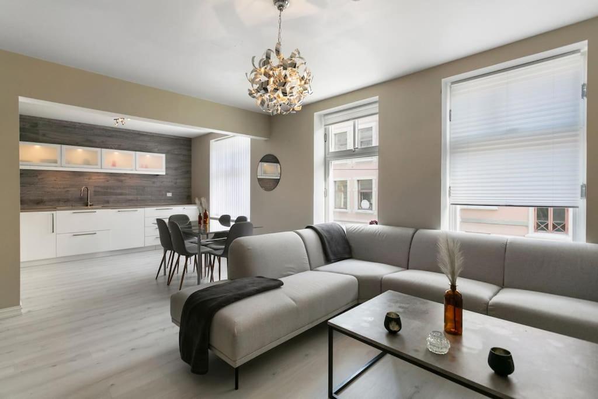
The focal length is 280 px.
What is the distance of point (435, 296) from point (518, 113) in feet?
6.69

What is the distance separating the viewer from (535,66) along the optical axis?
2.76 metres

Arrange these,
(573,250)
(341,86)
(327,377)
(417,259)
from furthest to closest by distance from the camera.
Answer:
(341,86)
(417,259)
(573,250)
(327,377)

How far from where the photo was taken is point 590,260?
2238 millimetres

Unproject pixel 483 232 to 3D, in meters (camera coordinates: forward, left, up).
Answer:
(3.15, -2.07, -0.37)

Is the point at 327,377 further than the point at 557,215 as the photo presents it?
No

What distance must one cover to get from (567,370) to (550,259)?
1.47 meters

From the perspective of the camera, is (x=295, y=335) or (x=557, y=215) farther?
(x=557, y=215)

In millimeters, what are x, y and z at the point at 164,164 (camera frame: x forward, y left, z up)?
(6824, 3256, 848)

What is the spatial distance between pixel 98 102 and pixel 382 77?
3.49m

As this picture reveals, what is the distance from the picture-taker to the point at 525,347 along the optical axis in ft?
4.80

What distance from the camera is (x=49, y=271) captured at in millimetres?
4551

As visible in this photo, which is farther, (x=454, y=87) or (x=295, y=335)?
(x=454, y=87)

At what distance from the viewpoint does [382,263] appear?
11.0 ft

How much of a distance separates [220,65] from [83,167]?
4.37 meters

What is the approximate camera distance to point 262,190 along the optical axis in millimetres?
5324

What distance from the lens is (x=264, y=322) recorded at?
1929 millimetres

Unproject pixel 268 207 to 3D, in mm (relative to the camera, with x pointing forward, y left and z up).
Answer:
(5215, 556, -151)

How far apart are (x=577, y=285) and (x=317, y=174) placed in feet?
10.3

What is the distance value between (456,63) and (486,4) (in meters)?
1.00

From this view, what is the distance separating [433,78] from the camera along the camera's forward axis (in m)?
3.30

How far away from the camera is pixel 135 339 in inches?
97.9

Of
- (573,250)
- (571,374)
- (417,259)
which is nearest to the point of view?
(571,374)
